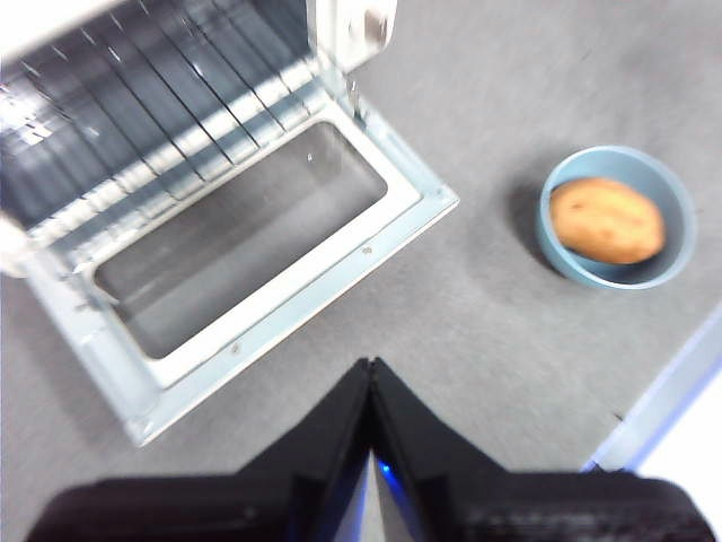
[request] does the point at (446,25) exceed 100 centimeters in distance from the camera
[reply] No.
[request] What is the depth value of the point at (251,73)? I need it in centimetres.
[reply] 41.1
[request] Report the point-to-point distance between the point at (481,366) and the point at (221,235). I need it in centimetres.
[reply] 24.3
